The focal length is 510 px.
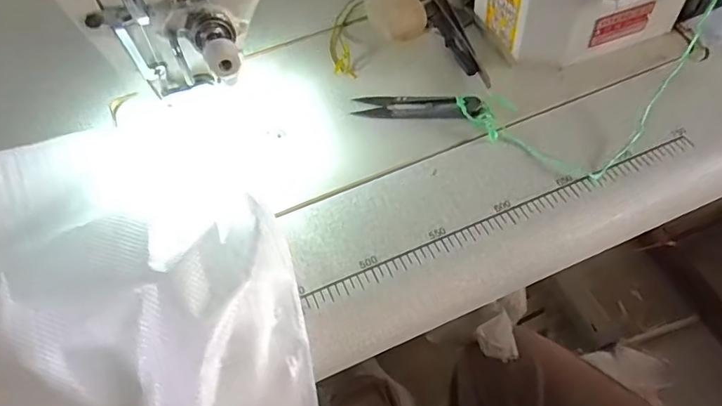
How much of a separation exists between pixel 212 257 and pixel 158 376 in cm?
6.8

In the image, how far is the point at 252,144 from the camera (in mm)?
396

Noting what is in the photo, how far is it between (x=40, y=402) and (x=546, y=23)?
0.41 meters

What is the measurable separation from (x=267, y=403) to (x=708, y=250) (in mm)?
1023

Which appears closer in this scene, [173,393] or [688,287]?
[173,393]

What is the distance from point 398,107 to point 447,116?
0.04 meters

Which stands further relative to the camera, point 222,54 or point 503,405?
point 503,405

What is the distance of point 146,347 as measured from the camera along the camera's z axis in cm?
27.1

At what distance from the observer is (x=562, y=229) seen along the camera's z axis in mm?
335

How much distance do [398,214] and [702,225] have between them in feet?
2.94

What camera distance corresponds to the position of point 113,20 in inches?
10.46

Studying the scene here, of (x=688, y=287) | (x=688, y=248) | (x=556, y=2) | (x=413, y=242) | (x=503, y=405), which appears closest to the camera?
(x=413, y=242)

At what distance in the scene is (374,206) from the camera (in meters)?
0.35

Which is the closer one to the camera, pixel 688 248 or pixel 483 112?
pixel 483 112

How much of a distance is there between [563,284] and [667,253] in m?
0.21

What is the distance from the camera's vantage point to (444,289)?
1.055 feet

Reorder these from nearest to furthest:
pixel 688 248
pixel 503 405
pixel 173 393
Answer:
pixel 173 393, pixel 503 405, pixel 688 248

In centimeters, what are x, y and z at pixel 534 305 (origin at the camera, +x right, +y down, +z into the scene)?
(33.1, 19.5, 94.9)

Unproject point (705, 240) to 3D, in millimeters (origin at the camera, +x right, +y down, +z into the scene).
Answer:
(682, 74, 974)

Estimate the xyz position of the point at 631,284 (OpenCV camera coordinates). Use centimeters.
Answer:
(51.7, 15.5, 94.5)

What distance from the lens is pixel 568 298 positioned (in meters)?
0.91

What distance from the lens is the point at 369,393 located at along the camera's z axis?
74.5cm

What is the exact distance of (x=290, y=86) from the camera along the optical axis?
432 mm
